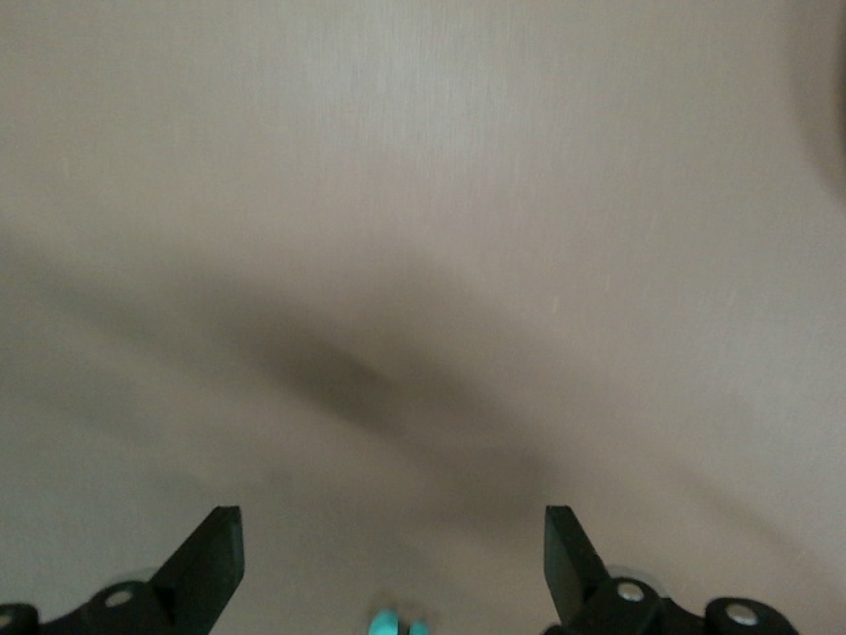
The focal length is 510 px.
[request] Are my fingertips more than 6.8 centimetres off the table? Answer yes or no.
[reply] No
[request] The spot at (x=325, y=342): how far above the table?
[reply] 0.0 centimetres
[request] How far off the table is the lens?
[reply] 18.2 centimetres
